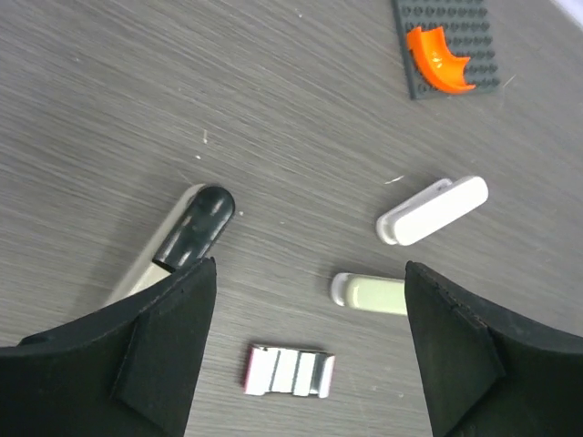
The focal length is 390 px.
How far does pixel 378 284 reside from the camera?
326 millimetres

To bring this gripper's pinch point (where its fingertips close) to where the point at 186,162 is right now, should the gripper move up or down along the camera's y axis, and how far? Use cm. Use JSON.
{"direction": "up", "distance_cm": 6.2}

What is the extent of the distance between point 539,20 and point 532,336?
569 mm

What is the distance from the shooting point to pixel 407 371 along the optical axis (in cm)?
38.5

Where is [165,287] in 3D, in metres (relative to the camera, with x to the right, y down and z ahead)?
(-0.035, 0.019, 0.112)

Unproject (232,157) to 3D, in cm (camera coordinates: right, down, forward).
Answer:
(-4.7, -5.0, 32.6)

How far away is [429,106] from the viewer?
1.337ft

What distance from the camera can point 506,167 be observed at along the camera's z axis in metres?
0.45

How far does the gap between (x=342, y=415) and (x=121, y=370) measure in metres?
0.32

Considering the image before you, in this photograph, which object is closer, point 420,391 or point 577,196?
point 420,391

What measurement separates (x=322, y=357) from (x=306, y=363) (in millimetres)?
16

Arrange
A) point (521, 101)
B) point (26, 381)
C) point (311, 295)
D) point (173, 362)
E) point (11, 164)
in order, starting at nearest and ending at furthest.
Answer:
point (26, 381), point (173, 362), point (11, 164), point (311, 295), point (521, 101)

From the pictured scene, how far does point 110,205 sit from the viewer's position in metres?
0.29

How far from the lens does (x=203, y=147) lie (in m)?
0.32

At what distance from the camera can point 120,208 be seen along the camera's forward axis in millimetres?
292

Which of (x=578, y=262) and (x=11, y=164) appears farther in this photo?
(x=578, y=262)

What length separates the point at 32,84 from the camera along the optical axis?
27.5cm

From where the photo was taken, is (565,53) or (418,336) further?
(565,53)

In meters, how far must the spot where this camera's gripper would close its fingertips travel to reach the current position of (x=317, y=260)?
0.20

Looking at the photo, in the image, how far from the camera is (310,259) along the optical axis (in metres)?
0.35

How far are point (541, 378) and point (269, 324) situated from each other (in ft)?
0.94

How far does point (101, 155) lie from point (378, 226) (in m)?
0.24

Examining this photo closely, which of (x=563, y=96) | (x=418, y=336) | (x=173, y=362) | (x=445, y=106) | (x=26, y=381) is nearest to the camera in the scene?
(x=26, y=381)

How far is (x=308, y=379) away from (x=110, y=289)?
6.75 inches

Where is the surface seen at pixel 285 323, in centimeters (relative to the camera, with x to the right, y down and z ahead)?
(-0.5, 9.0, 33.8)

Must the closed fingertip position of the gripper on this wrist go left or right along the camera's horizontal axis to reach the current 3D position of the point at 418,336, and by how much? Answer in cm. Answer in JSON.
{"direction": "right", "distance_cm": 3.5}

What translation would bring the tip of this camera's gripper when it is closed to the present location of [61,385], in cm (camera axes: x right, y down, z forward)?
(-4.2, 0.6, -8.8)
